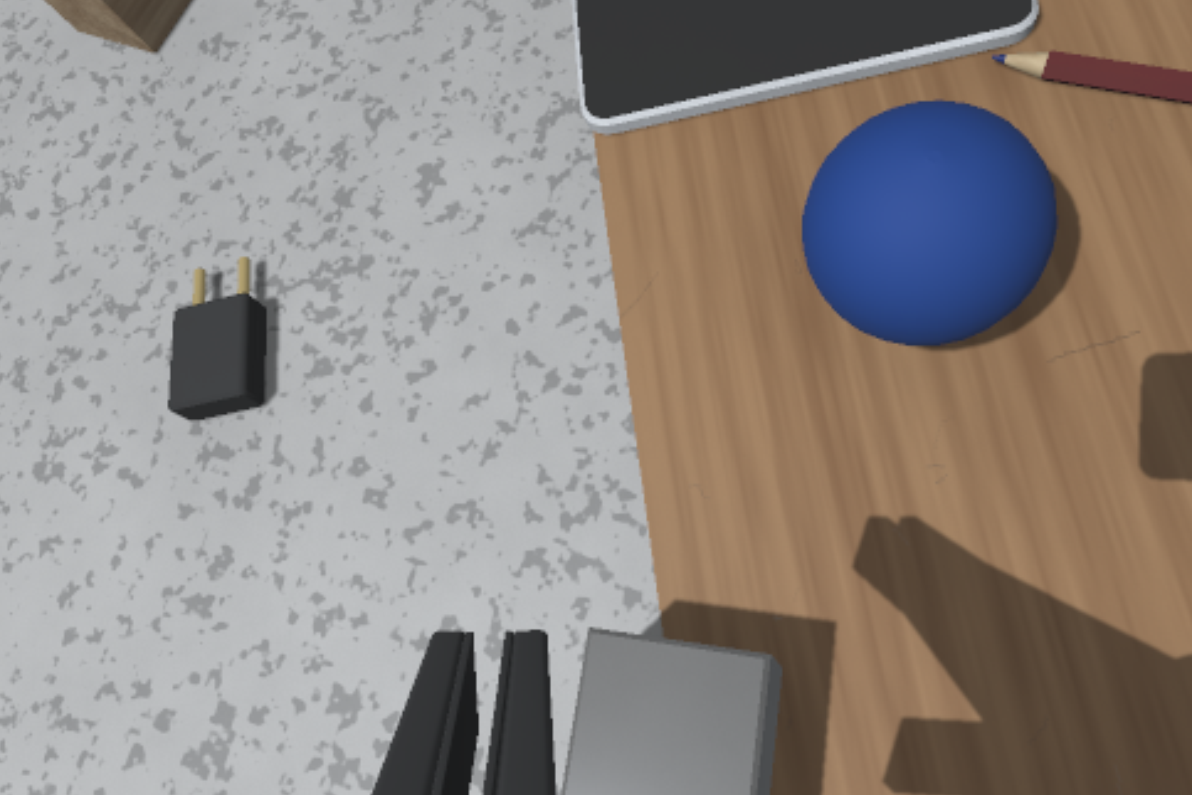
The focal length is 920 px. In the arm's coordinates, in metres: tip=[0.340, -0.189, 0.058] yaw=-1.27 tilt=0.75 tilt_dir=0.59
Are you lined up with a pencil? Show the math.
Pencil: pixel (1124, 77)
Spot straight below the gripper: (658, 711)
Gap right in the image: about 0.145 m
Gap up in the image: about 0.184 m
Image right, in the arm's axes = (cos(yaw), sin(yaw)) = (cos(-1.27), sin(-1.27)) = (0.296, -0.955)
Image up, in the arm's axes = (-sin(yaw), cos(yaw)) = (0.955, 0.296)
Move = gap right * image right + gap up * image up = 0.145 * (0.296, -0.955) + 0.184 * (0.955, 0.296) = (0.219, -0.084) m
Target = tip + move = (0.340, -0.189) + (0.219, -0.084) = (0.559, -0.273) m
Distance to move = sqrt(0.219^2 + (-0.084)^2) = 0.235 m
Lined up (within 0.02 m)? 0.235 >= 0.02, so no
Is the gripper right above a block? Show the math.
Block: pixel (672, 744)
Spot straight below the gripper: (658, 711)
Gap right in the image: about 0.003 m
Gap up in the image: about -0.007 m
Image right, in the arm's axes = (cos(yaw), sin(yaw)) = (cos(-1.27), sin(-1.27)) = (0.296, -0.955)
Image up, in the arm's axes = (-sin(yaw), cos(yaw)) = (0.955, 0.296)
Move = gap right * image right + gap up * image up = 0.003 * (0.296, -0.955) + (-0.007) * (0.955, 0.296) = (-0.006, -0.005) m
Target = tip + move = (0.340, -0.189) + (-0.006, -0.005) = (0.334, -0.194) m
Distance to move = sqrt((-0.006)^2 + (-0.005)^2) = 0.008 m
Lined up (within 0.02 m)? 0.008 < 0.02, so yes
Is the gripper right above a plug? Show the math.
Plug: pixel (218, 351)
Spot straight below the gripper: (658, 711)
Gap right in the image: about -0.162 m
Gap up in the image: about 0.126 m
Image right, in the arm's axes = (cos(yaw), sin(yaw)) = (cos(-1.27), sin(-1.27)) = (0.296, -0.955)
Image up, in the arm's axes = (-sin(yaw), cos(yaw)) = (0.955, 0.296)
Move = gap right * image right + gap up * image up = -0.162 * (0.296, -0.955) + 0.126 * (0.955, 0.296) = (0.072, 0.192) m
Target = tip + move = (0.340, -0.189) + (0.072, 0.192) = (0.412, 0.003) m
Distance to move = sqrt(0.072^2 + 0.192^2) = 0.205 m
Lined up (within 0.02 m)? 0.205 >= 0.02, so no
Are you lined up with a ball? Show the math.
Ball: pixel (929, 223)
Spot straight below the gripper: (658, 711)
Gap right in the image: about 0.074 m
Gap up in the image: about 0.111 m
Image right, in the arm's axes = (cos(yaw), sin(yaw)) = (cos(-1.27), sin(-1.27)) = (0.296, -0.955)
Image up, in the arm's axes = (-sin(yaw), cos(yaw)) = (0.955, 0.296)
Move = gap right * image right + gap up * image up = 0.074 * (0.296, -0.955) + 0.111 * (0.955, 0.296) = (0.128, -0.038) m
Target = tip + move = (0.340, -0.189) + (0.128, -0.038) = (0.468, -0.227) m
Distance to move = sqrt(0.128^2 + (-0.038)^2) = 0.134 m
Lined up (within 0.02 m)? 0.134 >= 0.02, so no
